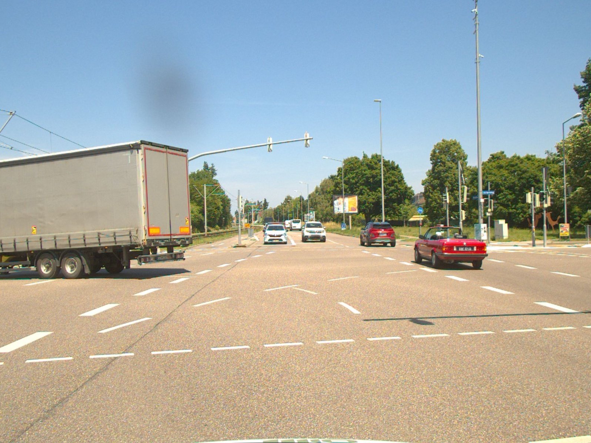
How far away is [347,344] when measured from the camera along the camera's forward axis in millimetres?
7525

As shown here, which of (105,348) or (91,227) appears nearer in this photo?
(105,348)

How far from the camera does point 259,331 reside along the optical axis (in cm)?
845

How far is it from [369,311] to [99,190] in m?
10.4

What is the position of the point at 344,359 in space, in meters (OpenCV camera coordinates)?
(0.55, 1.47, 6.66)

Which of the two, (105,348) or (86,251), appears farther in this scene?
(86,251)

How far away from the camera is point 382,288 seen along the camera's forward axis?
1390 centimetres

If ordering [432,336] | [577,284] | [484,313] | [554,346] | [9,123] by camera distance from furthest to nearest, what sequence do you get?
[9,123] → [577,284] → [484,313] → [432,336] → [554,346]

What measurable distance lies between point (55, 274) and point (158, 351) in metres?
12.7

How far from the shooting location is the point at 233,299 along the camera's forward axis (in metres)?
11.9

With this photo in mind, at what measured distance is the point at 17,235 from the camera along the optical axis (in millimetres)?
18886

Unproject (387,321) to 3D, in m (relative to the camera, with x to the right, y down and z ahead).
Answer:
(1.44, 1.49, 9.42)

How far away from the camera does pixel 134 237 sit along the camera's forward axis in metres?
17.2

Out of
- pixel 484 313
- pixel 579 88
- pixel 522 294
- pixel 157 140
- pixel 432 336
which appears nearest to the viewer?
pixel 432 336

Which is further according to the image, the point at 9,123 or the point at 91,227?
the point at 9,123

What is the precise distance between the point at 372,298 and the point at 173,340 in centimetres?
524

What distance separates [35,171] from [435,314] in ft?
46.0

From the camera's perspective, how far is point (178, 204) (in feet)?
59.7

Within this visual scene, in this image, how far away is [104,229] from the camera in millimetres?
17380

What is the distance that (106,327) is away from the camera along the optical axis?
8.89 m

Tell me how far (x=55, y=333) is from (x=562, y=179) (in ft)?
153

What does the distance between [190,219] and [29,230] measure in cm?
512

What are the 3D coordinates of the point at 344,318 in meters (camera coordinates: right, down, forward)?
(0.80, 1.51, 9.82)
